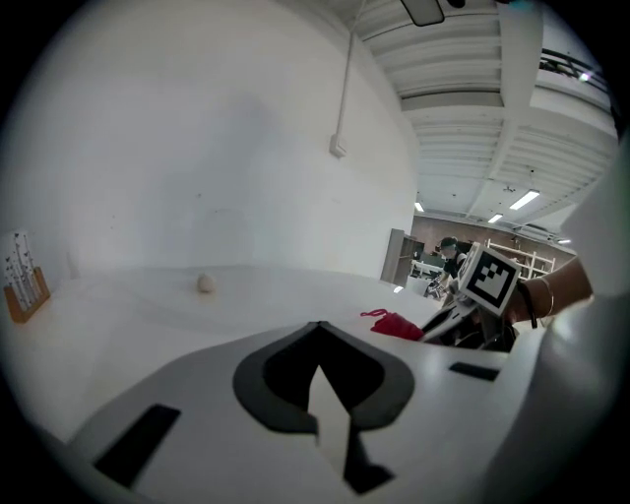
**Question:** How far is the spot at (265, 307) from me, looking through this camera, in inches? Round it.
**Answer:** Roughly 11 in from the viewpoint.

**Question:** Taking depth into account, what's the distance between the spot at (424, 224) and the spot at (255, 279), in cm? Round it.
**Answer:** Close to 547 cm.

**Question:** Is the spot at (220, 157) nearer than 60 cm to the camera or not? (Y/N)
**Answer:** Y.

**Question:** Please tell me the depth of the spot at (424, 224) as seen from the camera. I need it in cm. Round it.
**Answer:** Close to 423 cm.

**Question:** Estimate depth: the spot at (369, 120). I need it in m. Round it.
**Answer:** It's roughly 0.74 m from the lens.

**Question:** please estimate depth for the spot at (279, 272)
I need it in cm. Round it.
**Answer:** Estimated at 50 cm.

